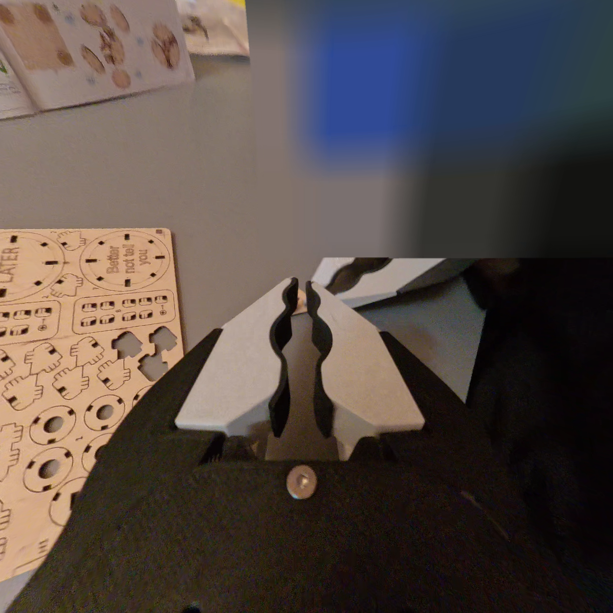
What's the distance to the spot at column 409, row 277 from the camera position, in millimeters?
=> 175 mm
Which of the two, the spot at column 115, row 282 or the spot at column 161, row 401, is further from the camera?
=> The spot at column 115, row 282
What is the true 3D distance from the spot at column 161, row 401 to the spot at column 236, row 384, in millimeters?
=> 20 mm
